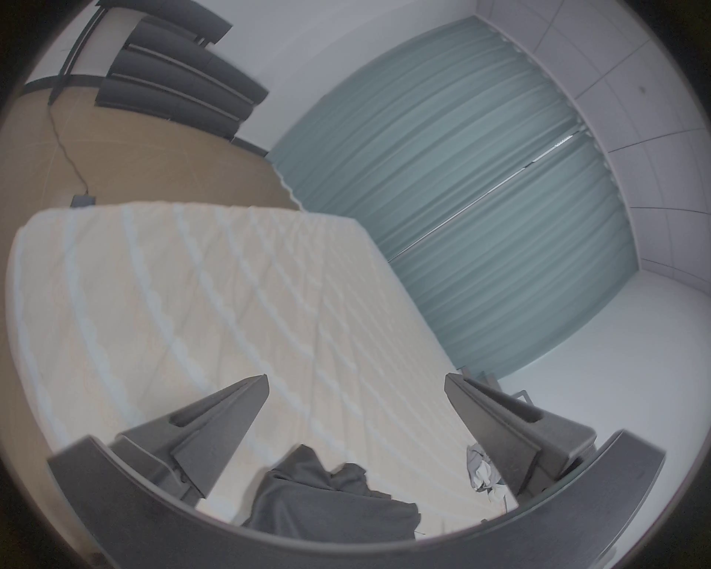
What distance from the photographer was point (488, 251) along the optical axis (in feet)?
4.513

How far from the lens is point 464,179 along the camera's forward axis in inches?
50.56

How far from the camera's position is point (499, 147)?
1.119 metres

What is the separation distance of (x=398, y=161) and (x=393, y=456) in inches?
69.20

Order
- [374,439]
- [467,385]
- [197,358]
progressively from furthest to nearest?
[374,439] → [197,358] → [467,385]

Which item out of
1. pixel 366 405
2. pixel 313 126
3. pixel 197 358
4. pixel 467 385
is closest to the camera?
pixel 467 385

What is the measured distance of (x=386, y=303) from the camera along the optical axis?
780mm

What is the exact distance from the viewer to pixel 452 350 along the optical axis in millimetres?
1668

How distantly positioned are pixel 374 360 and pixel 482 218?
1.496m

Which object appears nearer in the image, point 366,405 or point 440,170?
point 366,405

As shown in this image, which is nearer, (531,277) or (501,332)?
(531,277)

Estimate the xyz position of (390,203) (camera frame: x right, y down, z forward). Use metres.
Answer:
(0.296, -0.666, 1.501)

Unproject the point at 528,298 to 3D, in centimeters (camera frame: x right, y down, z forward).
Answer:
(154.9, 12.2, 134.8)

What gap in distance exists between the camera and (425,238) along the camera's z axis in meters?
1.496

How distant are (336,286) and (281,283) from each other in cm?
19.1

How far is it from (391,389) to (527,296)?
67.16 inches

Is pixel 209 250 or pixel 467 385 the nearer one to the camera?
pixel 467 385

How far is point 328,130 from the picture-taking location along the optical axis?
4.745 ft

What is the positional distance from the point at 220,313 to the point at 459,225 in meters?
1.639

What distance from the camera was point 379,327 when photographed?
23.16 inches

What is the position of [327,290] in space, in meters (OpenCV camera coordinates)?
(-0.065, 0.014, 0.453)

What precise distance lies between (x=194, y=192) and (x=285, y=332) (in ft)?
3.143

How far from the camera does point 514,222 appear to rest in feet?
4.096
